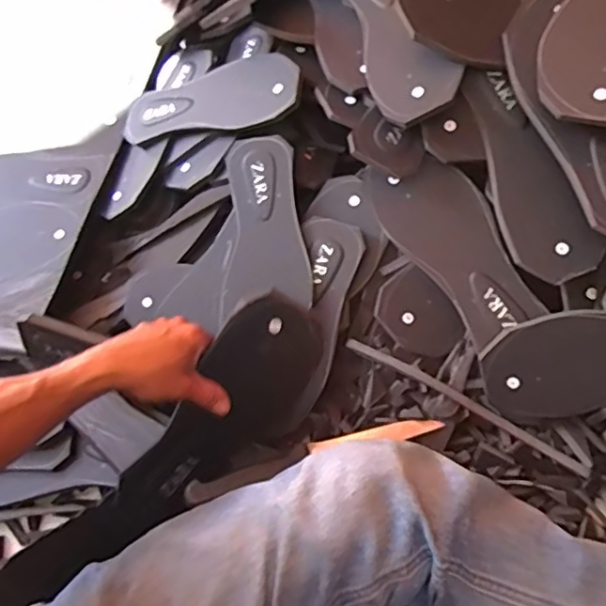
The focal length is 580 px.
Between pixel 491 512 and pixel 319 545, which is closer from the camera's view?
pixel 319 545

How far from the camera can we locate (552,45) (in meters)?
0.523

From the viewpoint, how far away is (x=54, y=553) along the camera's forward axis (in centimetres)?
56.7

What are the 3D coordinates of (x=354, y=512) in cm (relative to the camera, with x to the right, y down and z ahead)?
(3.6, 14.3, 42.8)

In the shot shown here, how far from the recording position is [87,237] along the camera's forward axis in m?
0.726

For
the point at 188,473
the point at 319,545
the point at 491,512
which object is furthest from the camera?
the point at 188,473

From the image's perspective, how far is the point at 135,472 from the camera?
574 mm

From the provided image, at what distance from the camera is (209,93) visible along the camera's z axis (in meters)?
0.695

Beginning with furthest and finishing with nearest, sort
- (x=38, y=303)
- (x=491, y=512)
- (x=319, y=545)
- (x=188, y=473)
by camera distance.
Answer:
(x=38, y=303)
(x=188, y=473)
(x=491, y=512)
(x=319, y=545)

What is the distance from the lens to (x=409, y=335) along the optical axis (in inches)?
24.77

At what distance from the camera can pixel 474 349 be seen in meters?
0.614

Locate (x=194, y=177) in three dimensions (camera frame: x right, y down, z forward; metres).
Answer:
(-0.134, -0.157, 0.707)

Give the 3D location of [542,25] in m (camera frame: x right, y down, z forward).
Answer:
(0.231, -0.268, 0.533)

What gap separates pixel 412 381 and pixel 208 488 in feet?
0.745

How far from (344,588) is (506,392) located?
0.856 feet

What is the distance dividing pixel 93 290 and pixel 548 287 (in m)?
0.534

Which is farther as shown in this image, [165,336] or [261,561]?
[165,336]

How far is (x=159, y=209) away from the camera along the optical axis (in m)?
0.725

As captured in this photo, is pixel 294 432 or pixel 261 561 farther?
pixel 294 432

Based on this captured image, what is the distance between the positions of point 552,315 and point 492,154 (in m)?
0.169

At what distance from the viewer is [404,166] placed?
0.590 metres

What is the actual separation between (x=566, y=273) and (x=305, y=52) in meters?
0.391

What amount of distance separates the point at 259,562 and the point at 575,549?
251 millimetres
